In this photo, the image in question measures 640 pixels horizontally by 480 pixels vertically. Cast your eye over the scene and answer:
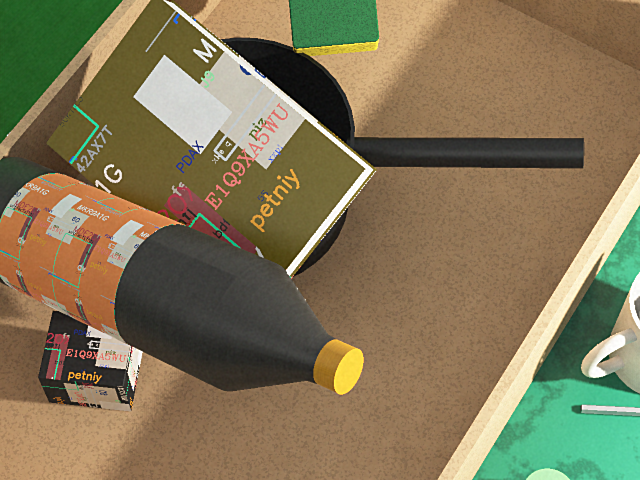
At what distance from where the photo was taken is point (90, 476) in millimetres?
1074

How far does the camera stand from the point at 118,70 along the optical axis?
40.78 inches

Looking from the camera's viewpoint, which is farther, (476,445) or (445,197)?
(445,197)

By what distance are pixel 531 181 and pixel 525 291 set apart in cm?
9.8

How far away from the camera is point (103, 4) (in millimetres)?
1868

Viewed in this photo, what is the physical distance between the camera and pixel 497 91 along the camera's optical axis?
1.226m

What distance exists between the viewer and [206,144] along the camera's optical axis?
1.020 m

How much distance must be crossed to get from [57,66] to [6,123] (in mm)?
97

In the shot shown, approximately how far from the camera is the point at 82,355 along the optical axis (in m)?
1.062

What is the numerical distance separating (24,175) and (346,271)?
265mm

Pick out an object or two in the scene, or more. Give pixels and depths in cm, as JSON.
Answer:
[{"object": "bottle", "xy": [162, 286], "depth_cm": 93.3}, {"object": "mug", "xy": [623, 343], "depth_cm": 104.6}]

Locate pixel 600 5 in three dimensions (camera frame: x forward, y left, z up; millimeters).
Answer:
(1196, -226, 189)

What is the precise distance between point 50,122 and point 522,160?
34.8cm

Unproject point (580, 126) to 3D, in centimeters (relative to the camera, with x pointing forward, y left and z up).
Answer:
(121.0, -21.2, 9.3)

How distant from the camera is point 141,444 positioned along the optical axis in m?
1.085

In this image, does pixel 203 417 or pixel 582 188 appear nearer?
pixel 203 417

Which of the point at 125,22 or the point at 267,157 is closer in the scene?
the point at 267,157

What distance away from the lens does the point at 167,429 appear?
3.576ft
